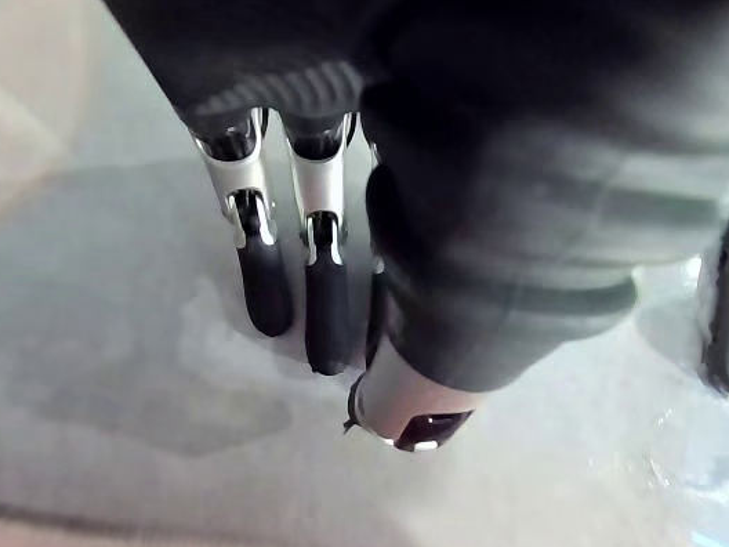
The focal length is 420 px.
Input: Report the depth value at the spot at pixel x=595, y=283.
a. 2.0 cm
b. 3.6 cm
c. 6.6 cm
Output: c
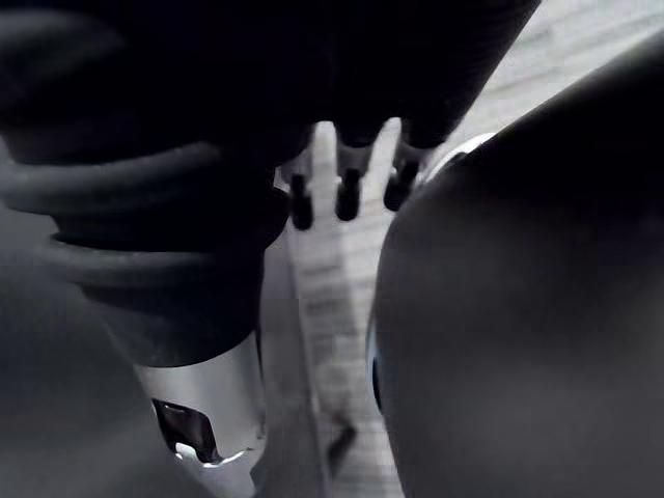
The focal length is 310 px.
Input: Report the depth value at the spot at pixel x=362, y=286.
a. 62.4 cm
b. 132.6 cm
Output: a
